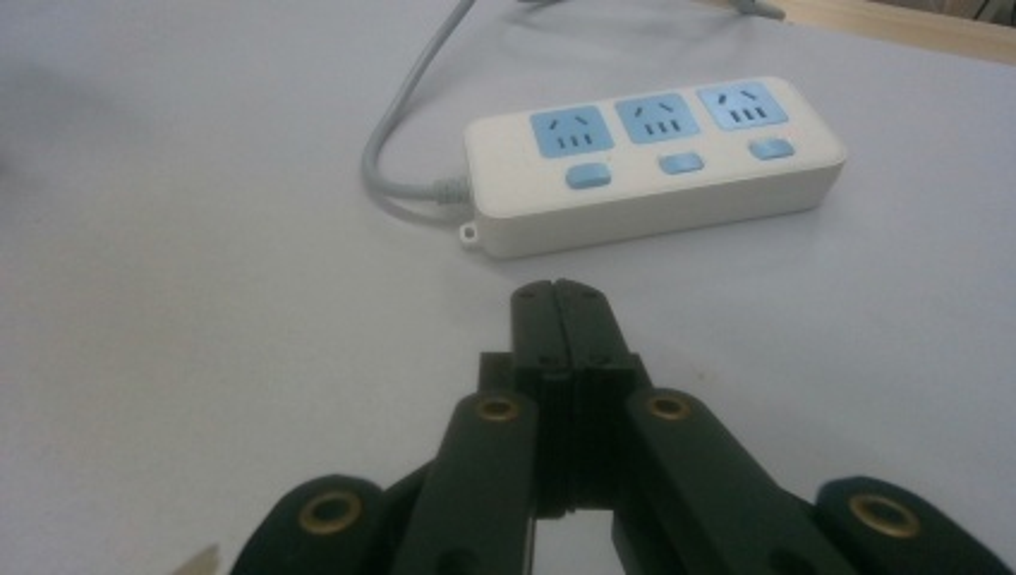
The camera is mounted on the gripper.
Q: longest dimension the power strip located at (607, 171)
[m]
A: roughly 0.164 meters
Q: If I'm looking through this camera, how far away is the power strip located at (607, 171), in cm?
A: roughly 22.5 centimeters
